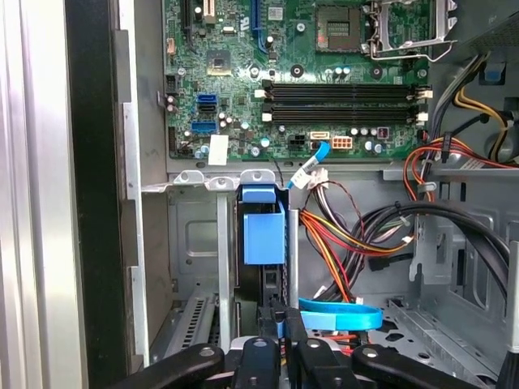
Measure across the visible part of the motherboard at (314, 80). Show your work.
True size ≈ 24.3 cm
Opposite edges: (165, 80), (426, 80)
Size in the image = 426 - 165 = 261 px
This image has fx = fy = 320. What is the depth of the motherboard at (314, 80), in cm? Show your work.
Depth = focal length · true size / size in the image = 320 · 24.3 / 261 = 29.8 cm
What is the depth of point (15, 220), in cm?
31.3
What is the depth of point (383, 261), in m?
0.327
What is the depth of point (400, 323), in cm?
29.1
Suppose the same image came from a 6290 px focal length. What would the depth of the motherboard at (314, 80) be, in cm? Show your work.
Depth = focal length · true size / size in the image = 6290 · 24.3 / 261 = 585.6 cm
